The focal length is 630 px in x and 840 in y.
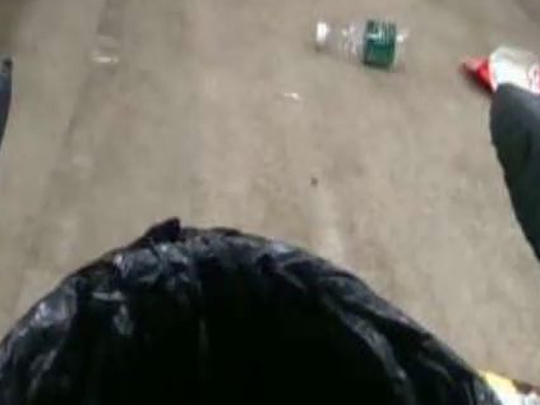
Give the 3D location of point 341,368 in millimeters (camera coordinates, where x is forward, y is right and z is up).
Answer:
(375, 39, -70)

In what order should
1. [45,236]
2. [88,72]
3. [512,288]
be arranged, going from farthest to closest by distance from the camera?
[88,72] > [512,288] > [45,236]

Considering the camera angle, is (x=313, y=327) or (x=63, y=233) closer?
(x=313, y=327)

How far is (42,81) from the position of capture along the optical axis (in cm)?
96.2

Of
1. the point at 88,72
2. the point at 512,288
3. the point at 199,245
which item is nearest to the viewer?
the point at 199,245

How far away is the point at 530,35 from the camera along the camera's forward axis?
145.9 cm

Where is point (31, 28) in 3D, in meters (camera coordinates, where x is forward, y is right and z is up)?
(1.066, -0.431, 0.233)

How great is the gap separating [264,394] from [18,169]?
0.553m

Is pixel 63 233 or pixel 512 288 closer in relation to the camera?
pixel 63 233

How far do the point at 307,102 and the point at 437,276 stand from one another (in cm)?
33.9

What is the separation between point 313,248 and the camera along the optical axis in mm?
828

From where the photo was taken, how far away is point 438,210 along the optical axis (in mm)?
940

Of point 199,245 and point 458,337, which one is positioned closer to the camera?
point 199,245

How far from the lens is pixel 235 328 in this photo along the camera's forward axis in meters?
0.375

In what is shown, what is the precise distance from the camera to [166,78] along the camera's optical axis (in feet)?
3.411

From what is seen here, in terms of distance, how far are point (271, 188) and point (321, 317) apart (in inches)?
20.90

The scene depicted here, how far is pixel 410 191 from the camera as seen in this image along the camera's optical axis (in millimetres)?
960

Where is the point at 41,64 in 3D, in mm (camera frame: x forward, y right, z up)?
(995, -383, 171)

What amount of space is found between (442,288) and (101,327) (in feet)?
1.918

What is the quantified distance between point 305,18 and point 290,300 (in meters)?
0.992

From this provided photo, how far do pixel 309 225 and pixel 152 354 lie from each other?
0.515m

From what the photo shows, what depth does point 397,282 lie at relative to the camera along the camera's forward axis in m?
0.818

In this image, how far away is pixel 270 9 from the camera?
1.300 meters
